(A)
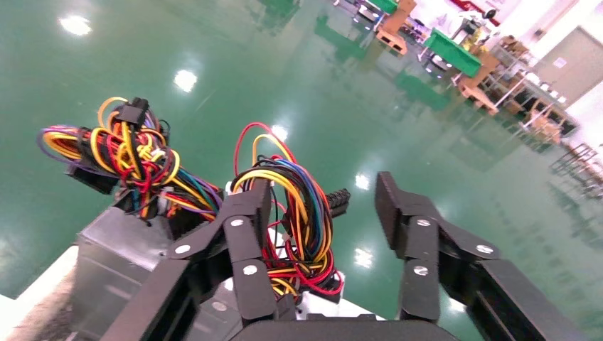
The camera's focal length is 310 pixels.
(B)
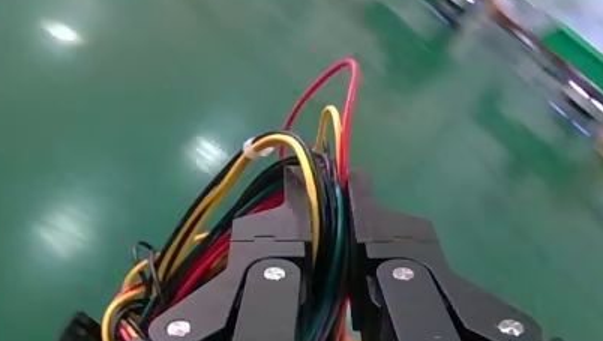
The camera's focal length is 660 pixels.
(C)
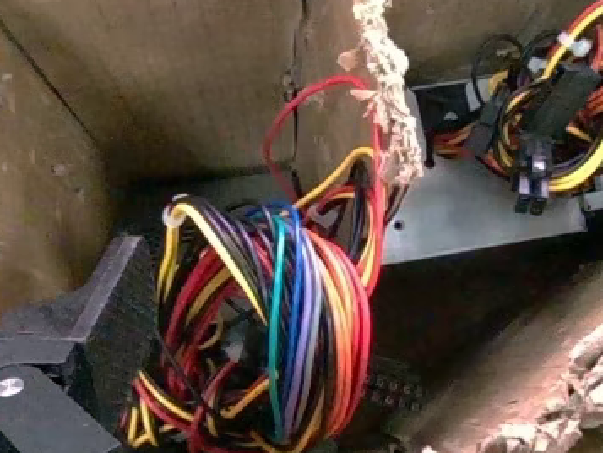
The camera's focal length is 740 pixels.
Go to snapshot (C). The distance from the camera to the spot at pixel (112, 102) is 0.28 meters.
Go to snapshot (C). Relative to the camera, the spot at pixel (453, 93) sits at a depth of 0.26 meters.
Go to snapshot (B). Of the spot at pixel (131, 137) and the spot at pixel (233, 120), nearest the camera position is the spot at pixel (131, 137).
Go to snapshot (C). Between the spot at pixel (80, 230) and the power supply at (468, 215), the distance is 0.14 meters.
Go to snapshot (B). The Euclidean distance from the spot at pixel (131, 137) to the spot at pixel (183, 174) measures 0.20 meters.
